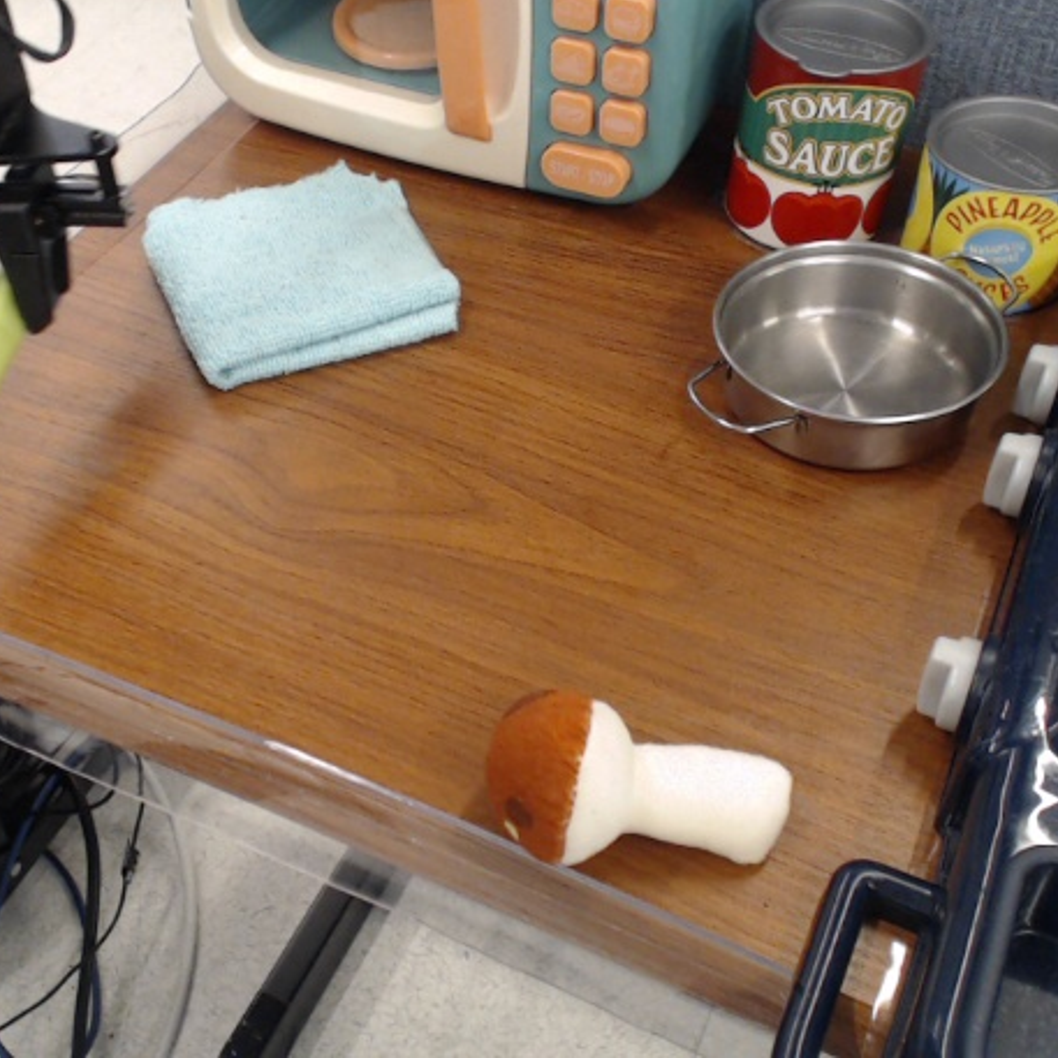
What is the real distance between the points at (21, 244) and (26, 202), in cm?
1.5
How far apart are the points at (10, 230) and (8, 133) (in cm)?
3.0
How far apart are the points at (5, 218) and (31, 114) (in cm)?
3.7
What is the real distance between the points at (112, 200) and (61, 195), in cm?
1.7
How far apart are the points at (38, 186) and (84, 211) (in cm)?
1.6
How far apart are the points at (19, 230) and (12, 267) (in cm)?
1.6
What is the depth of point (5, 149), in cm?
43.9
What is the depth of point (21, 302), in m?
0.47
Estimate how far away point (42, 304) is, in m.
0.47
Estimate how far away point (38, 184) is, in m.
0.45
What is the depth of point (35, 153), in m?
0.44
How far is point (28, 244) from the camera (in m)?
0.45
